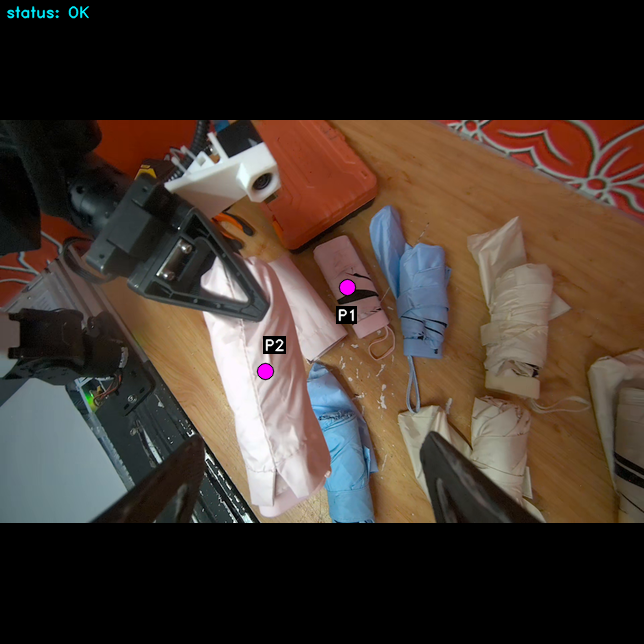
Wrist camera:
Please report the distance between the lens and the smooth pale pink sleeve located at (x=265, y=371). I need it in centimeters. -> 15.8
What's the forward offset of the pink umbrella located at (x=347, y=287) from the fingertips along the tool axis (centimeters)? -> 27.6
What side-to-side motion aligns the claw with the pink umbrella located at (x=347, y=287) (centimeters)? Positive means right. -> 4.9
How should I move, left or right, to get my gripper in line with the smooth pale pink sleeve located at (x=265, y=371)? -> left
